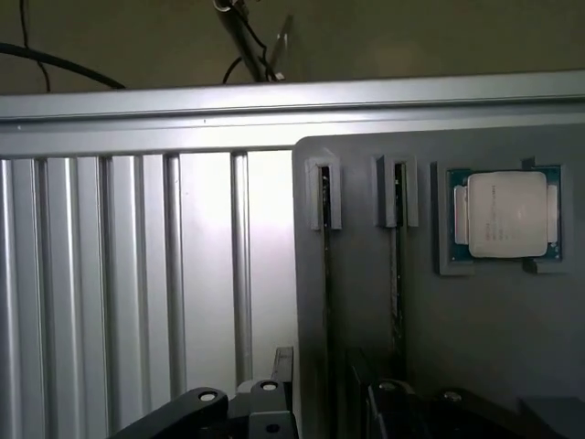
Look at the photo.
Depth estimate for the spot at pixel (410,109), please. Roughly is fine. The depth is 20 centimeters.
is the camera less than 29 centimeters away from the processor chip at pixel (505,215)
(yes/no) yes
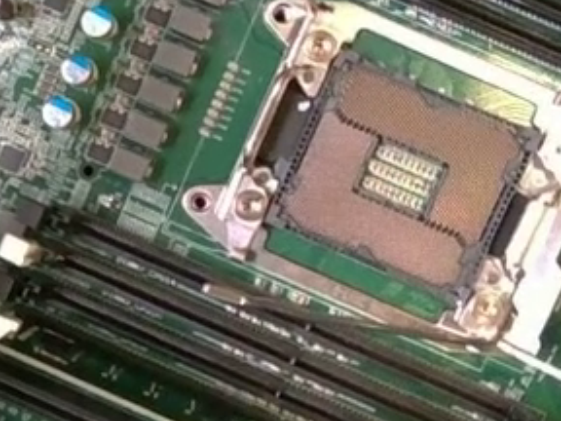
Depth estimate for the open processor socket at pixel (392,172), please. Roughly is fine. The depth is 22 centimeters.
is the camera less than 30 centimeters away from the spot at pixel (297,96)
(yes/no) yes
